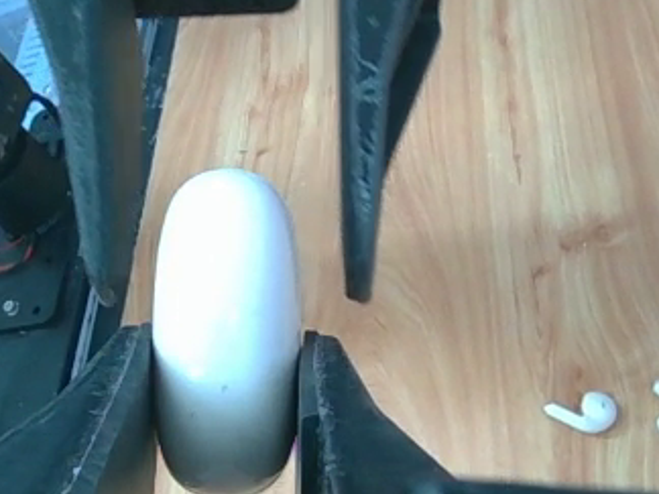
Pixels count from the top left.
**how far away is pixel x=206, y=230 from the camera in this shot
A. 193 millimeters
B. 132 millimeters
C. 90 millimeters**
B.

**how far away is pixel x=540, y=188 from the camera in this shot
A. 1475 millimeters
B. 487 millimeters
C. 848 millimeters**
B.

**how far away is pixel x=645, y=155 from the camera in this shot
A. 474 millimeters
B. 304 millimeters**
A.

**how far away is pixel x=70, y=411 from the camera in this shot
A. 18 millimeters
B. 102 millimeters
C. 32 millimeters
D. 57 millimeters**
B.

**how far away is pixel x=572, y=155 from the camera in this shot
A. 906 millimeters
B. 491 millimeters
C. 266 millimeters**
B.

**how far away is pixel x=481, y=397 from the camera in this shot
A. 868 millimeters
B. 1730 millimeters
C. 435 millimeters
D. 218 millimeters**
C.

